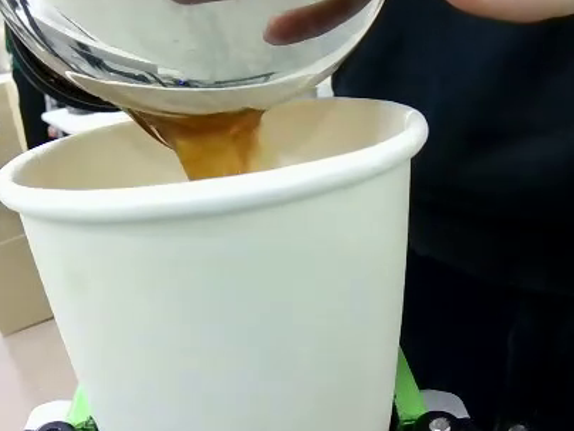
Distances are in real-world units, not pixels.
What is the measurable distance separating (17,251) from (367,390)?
0.415 m

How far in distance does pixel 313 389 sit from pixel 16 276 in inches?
16.76

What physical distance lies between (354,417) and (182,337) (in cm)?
4.0

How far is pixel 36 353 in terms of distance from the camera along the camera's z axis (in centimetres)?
40.8

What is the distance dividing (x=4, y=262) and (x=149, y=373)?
0.408 meters

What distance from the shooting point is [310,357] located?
0.081 m

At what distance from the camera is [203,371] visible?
0.078 m

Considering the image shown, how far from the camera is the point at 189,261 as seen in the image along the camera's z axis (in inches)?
2.73

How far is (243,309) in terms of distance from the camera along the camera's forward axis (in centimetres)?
7.4

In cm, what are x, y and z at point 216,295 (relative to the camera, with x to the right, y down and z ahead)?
(-1.0, 1.1, 7.2)

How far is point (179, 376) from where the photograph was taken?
0.078 m

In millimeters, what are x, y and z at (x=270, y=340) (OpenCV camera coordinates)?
(-2, 19, 77)

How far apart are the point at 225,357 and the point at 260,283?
0.014 meters

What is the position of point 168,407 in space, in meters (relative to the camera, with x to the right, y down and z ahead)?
(-0.019, 0.032, 0.082)

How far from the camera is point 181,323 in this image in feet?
0.242

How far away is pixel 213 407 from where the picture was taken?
0.265 ft

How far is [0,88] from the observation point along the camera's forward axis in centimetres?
45.0
